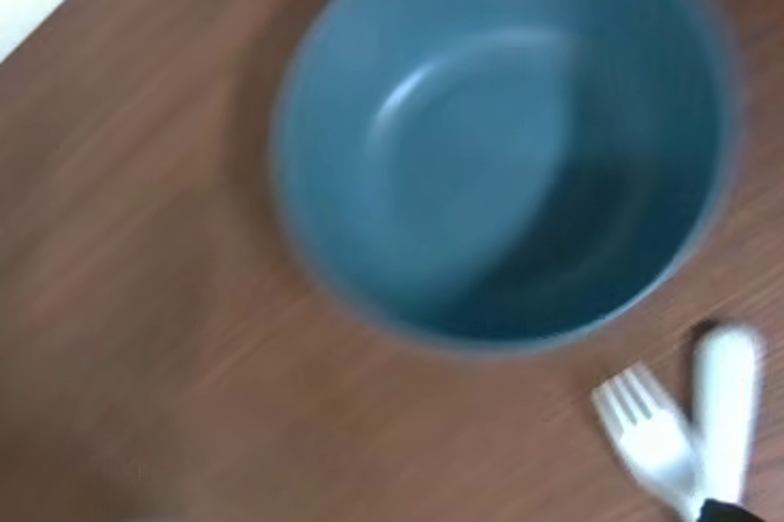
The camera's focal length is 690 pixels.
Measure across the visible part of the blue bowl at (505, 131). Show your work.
Actual span ≈ 18.2 cm
Edges: (273, 134), (736, 134)
Span in the image = 736 − 273 = 463 px
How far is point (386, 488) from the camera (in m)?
0.325
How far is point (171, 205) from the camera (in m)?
0.376
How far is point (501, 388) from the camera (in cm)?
31.3
